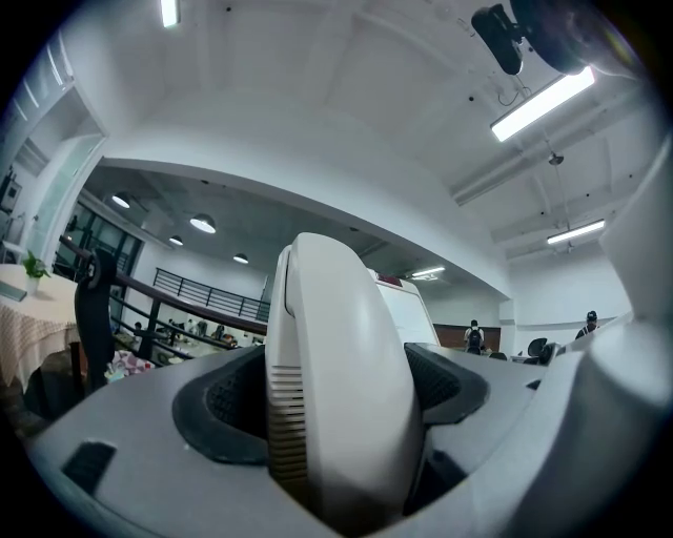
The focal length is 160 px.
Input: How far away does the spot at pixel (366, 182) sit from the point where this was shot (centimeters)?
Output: 170.8 centimeters
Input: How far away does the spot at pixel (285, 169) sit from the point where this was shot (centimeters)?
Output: 139.3 centimeters
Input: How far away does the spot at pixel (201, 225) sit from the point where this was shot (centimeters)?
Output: 241.5 centimeters
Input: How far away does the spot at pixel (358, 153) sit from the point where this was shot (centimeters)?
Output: 177.4 centimeters
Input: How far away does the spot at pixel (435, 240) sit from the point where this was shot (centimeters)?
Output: 192.3 centimeters
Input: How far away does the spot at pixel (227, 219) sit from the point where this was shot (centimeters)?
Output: 468.1 centimeters
